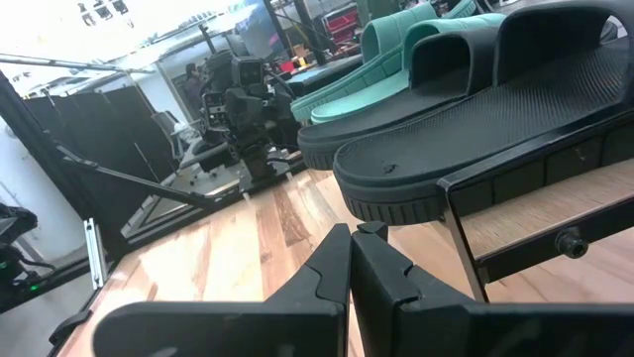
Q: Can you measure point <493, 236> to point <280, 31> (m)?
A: 1.076 m
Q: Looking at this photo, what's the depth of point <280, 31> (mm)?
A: 1049 mm
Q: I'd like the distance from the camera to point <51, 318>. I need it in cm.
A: 58.1 cm
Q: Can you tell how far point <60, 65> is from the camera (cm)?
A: 405.8 cm
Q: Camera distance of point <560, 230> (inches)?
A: 4.4 in
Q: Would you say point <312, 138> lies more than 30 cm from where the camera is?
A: nope
